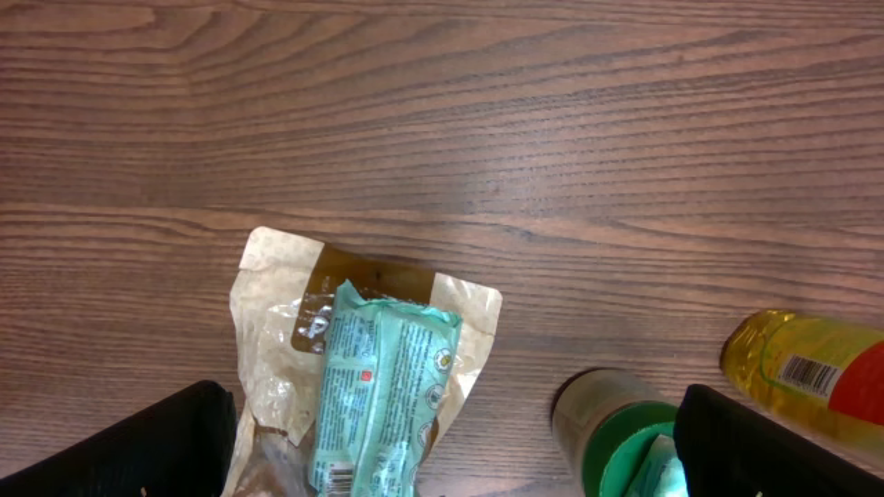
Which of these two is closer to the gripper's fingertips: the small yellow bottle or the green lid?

green lid

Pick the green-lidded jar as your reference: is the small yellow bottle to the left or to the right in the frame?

right

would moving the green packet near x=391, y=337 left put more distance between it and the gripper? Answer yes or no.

Yes

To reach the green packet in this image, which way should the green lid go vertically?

up

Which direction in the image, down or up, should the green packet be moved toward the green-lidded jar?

down

